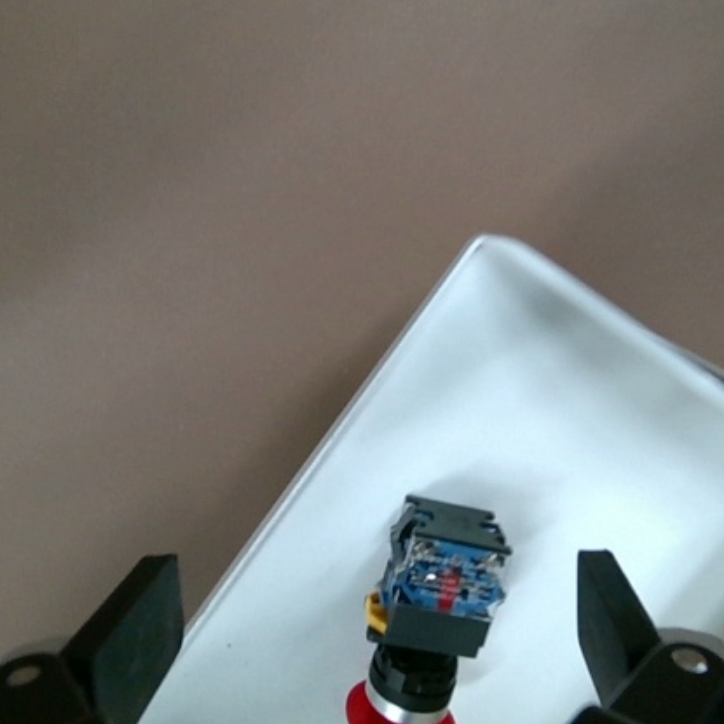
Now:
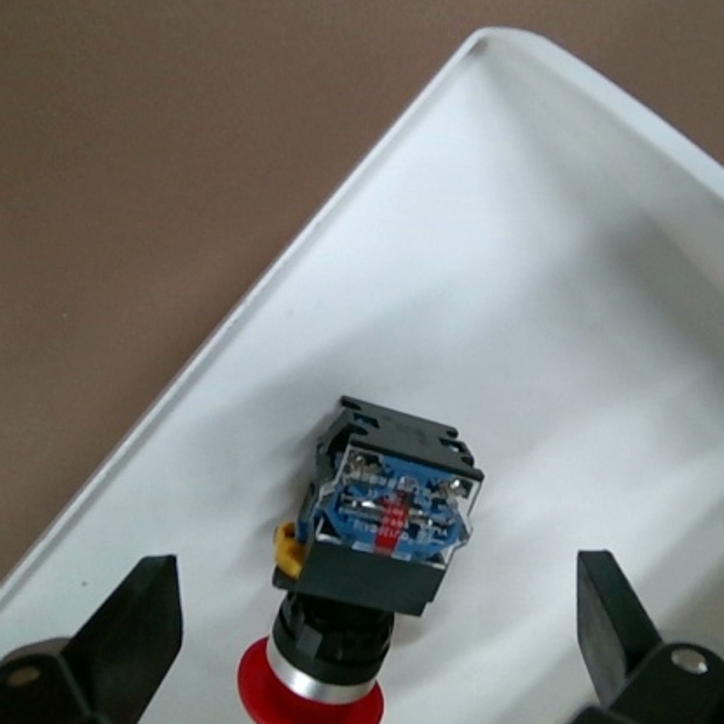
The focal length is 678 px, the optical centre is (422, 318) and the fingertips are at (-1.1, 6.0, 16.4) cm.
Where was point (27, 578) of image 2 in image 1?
[189, 646]
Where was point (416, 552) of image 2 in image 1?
[468, 610]
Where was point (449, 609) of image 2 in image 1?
[503, 654]
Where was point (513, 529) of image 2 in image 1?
[550, 588]
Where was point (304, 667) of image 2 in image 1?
[393, 699]
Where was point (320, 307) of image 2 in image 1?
[385, 433]
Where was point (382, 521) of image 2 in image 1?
[441, 589]
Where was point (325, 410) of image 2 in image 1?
[395, 507]
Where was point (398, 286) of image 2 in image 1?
[443, 414]
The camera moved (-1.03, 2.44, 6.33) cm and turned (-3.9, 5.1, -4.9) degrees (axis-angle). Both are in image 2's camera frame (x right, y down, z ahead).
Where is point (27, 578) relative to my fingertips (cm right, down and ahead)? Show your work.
In image 1: (189, 646)
Lens distortion: small
With the camera's turn undone = (189, 646) rotated by (3.9, -5.1, 4.9) degrees = (101, 578)
Disparity in x = 101 - 27 = 74 px
Pixels from centre = 101 - 422 = -321 px
Depth = (focal length × move right - pixels from centre × move ahead) / disparity = (678 × (-1.03) - (-321) × 6.33) / 74 = (-698.34 - (-2031.93)) / 74 = 1333.59 / 74 = 18.0 cm
Right of the camera ≈ -10.7 cm
Down from the camera ≈ 7.0 cm
From the fingertips = (right, down, depth) - fingertips = (-10.7, 7.0, 18.0) - (-1.1, 6.0, 16.4) = (-9.6, 1.0, 1.6) cm
Between the fingers? no
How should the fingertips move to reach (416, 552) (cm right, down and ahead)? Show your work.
In image 1: (468, 610)
Lens distortion: small
With the camera's turn undone = (468, 610) rotated by (3.9, -5.1, 4.9) degrees = (385, 557)
Disparity in x = 385 - 416 = -31 px
Pixels from centre = 385 - 422 = -37 px
Depth = (focal length × move right - pixels from centre × move ahead) / disparity = (678 × (-1.03) - (-37) × 6.33) / (-31) = (-698.34 - (-234.21)) / (-31) = -464.13 / (-31) = 15.0 cm
Right of the camera = (x - centre x) × depth / focal length = (416 - 422) × 15.0 / 678 = -0.1 cm
Down from the camera = (y - centre y) × depth / focal length = (552 - 318) × 15.0 / 678 = 5.2 cm
From the fingertips = (right, down, depth) - fingertips = (-0.1, 5.2, 15.0) - (-1.1, 6.0, 16.4) = (1.0, -0.8, -1.4) cm
Between the fingers? yes
